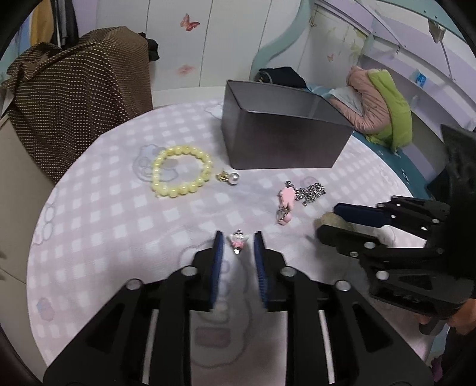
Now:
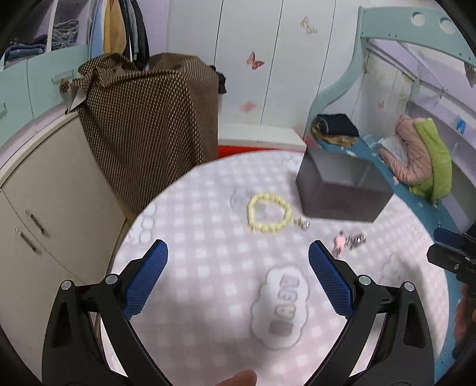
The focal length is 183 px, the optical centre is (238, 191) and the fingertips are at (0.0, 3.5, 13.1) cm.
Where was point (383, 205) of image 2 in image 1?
[342, 143]
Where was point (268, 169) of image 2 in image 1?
[187, 119]
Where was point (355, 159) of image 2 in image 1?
[296, 90]
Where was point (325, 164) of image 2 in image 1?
[250, 94]
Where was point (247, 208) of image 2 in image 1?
[152, 169]
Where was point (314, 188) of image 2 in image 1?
[237, 125]
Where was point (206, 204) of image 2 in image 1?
[106, 175]
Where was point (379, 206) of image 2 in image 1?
[338, 145]
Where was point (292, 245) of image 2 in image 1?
[214, 210]
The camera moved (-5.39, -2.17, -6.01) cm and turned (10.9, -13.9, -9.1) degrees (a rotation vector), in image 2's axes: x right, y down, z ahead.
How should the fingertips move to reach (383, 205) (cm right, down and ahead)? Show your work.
Same point in image 1: (342, 143)
Lens distortion: too large to triangulate
Depth by eye ≈ 21.9 cm
Right of the camera ≈ 22.6 cm
Down from the camera ≈ 2.2 cm
From the fingertips = (right, down, depth) - fingertips = (22.6, 2.2, 21.9) - (0.0, 3.5, 13.1) = (22.6, -1.3, 8.8) cm
Would the fingertips close on that exact spot? no
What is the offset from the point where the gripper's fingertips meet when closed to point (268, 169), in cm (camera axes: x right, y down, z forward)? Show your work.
Same point in image 1: (187, 119)
Lens distortion: too large to triangulate
Depth by eye ≈ 32.6 cm
Right of the camera ≈ 5.5 cm
Down from the camera ≈ -3.8 cm
From the fingertips = (right, down, depth) - fingertips = (5.5, -3.8, 32.6) - (0.0, 3.5, 13.1) = (5.5, -7.3, 19.5) cm
Would the fingertips close on that exact spot? no
